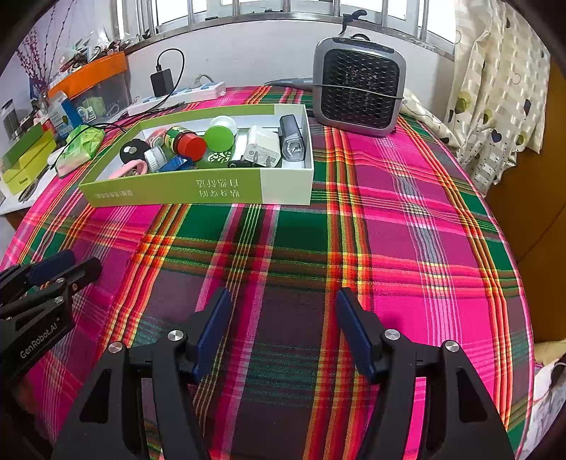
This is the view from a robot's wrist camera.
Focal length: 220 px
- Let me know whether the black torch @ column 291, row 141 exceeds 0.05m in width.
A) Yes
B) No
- B)
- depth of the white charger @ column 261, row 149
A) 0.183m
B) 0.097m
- A)
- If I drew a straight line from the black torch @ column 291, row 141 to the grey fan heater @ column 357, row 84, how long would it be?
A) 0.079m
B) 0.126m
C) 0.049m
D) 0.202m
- B)
